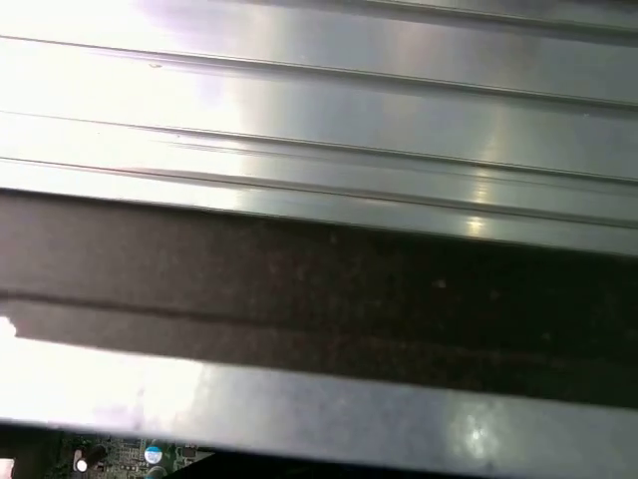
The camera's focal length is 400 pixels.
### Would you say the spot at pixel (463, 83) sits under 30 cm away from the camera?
Yes

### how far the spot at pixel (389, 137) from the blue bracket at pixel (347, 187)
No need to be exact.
I don't see a blue bracket.

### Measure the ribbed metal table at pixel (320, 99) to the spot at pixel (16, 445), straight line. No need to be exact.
The distance is about 21 cm.

